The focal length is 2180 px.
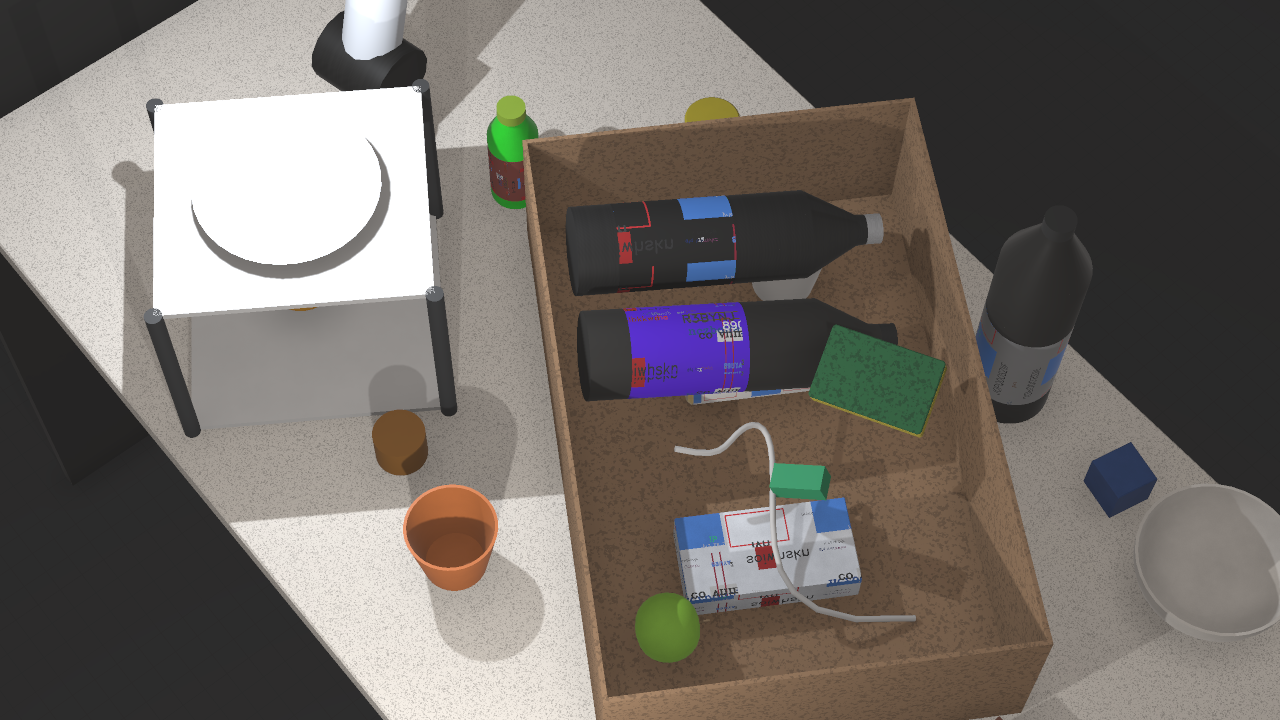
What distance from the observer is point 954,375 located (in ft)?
7.078

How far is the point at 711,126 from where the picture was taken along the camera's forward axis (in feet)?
7.204

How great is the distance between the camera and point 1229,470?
10.073 ft

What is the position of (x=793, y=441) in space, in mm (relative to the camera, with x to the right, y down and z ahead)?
(155, 82, 2202)

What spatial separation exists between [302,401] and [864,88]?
1.446 metres

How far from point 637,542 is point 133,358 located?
55.8cm

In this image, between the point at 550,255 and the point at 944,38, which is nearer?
the point at 550,255

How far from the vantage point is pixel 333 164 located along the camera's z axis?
208.7 cm

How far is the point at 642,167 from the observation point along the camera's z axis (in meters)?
2.241

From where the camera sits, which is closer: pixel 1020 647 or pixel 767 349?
pixel 1020 647

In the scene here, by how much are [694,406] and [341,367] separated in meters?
0.364

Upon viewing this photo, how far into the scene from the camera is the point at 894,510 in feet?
7.103

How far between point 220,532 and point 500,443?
3.029ft

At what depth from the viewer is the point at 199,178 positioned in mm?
2063

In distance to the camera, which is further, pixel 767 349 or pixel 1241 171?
pixel 1241 171

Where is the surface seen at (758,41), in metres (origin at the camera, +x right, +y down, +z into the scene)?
(0.187, -0.502, 3.435)

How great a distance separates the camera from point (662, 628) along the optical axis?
2.031m
